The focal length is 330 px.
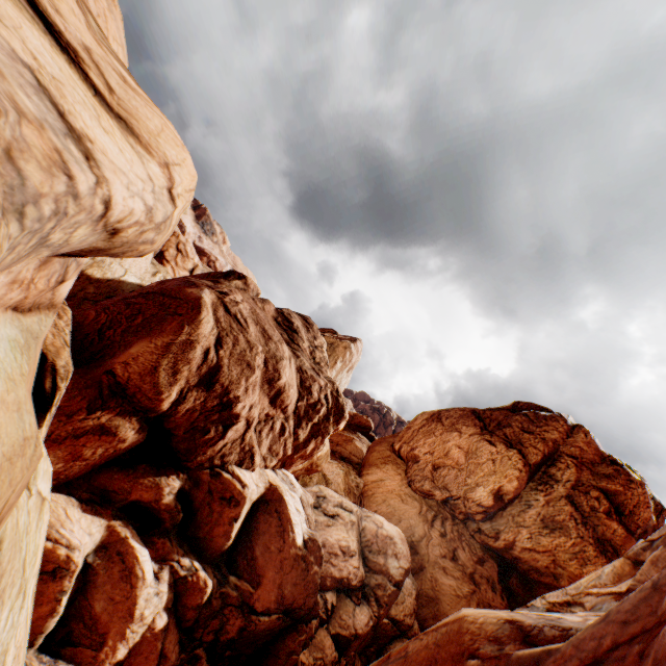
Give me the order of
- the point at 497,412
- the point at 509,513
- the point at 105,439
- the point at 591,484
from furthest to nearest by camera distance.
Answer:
the point at 497,412 > the point at 509,513 > the point at 591,484 > the point at 105,439

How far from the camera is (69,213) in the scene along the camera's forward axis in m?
2.72

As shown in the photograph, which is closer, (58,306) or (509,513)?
(58,306)

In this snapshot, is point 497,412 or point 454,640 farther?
point 497,412

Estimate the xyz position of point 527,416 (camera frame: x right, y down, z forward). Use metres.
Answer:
(18.94, 8.18, 32.50)

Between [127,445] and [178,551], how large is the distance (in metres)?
4.57

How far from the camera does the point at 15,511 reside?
4688 mm

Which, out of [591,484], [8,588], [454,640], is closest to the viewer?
[8,588]

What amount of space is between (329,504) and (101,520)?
18517 mm

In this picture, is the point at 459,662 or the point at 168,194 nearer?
the point at 168,194

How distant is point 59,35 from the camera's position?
3719 mm

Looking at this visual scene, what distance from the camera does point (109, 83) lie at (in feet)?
14.1

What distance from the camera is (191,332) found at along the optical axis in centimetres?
1468

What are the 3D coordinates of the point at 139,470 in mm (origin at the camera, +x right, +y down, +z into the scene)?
(-8084, 5774, 13945)

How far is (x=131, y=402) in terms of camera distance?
12.8 meters

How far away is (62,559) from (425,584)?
30.6 meters

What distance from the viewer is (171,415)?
1370cm

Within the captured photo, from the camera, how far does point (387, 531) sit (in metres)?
26.6

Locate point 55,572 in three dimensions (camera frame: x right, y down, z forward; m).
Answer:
(-8.01, 6.93, 9.62)

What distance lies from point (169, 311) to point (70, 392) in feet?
16.2

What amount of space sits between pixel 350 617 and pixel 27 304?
28577 mm

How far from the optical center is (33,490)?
5.45 m

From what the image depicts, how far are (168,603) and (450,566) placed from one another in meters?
27.3
